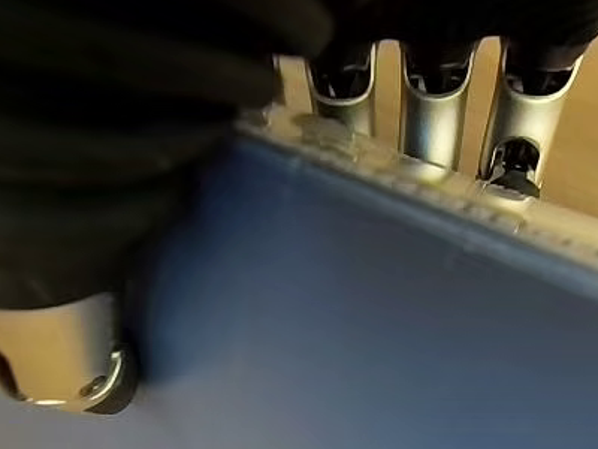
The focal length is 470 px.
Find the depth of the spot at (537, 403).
Maybe 7.1 cm.
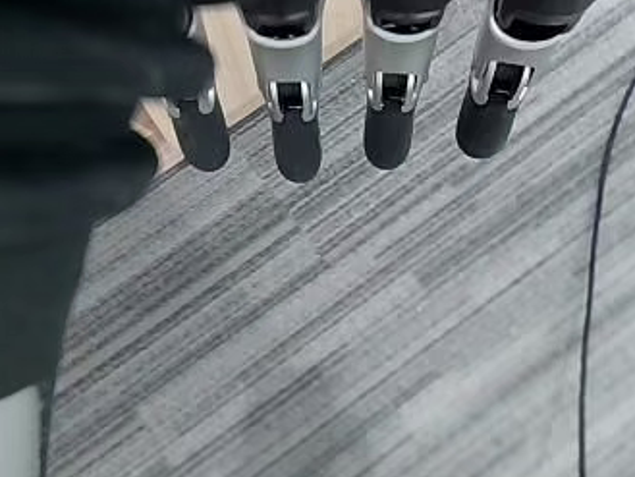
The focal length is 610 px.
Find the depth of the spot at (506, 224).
Maybe 68.1 cm.
